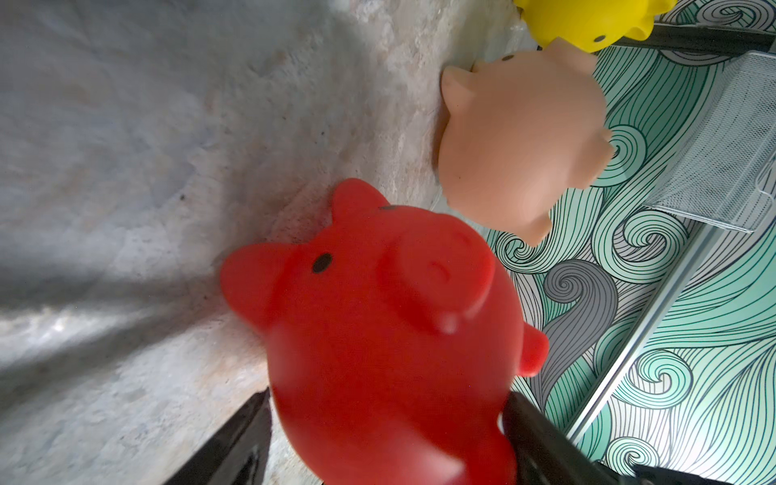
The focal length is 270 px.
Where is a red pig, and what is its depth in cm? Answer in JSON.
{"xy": [390, 335], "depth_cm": 7.6}
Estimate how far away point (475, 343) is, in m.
0.08
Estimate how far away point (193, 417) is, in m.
0.11
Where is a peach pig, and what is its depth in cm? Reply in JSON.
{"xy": [515, 139], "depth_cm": 16.7}
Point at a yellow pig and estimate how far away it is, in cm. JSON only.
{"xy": [588, 20], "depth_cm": 21.5}
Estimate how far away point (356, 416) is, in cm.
7.4
